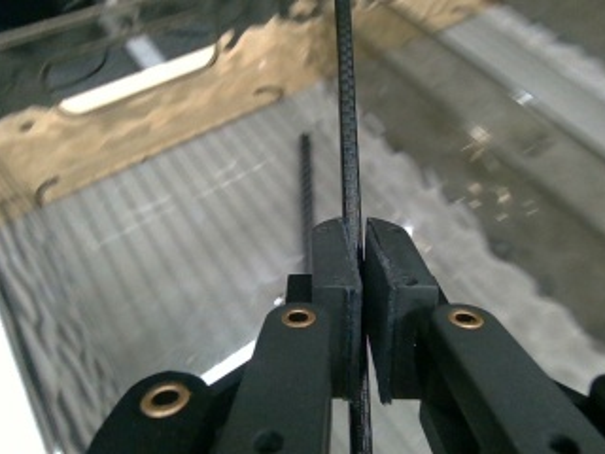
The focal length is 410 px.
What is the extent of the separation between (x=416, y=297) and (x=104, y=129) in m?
0.199

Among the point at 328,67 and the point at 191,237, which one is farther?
the point at 328,67

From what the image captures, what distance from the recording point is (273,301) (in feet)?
0.622

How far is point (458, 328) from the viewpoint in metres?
0.067

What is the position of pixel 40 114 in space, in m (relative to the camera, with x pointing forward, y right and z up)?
(0.196, -0.123, 0.053)

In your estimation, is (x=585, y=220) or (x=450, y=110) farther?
(x=450, y=110)

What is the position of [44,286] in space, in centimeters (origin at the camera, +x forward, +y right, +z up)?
(15.2, -9.4, -2.2)

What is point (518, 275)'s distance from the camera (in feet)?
0.648

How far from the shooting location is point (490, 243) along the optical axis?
0.193 metres

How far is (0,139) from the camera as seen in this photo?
19.2cm

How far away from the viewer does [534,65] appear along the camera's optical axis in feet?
0.933

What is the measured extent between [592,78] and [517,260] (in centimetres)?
17.6

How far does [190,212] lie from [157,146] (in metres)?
0.049

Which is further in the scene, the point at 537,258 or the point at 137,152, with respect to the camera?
the point at 137,152

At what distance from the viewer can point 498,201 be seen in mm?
180

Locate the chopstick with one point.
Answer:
(348, 122)

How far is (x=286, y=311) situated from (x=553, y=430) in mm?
42

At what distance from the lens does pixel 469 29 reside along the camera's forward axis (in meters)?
0.306
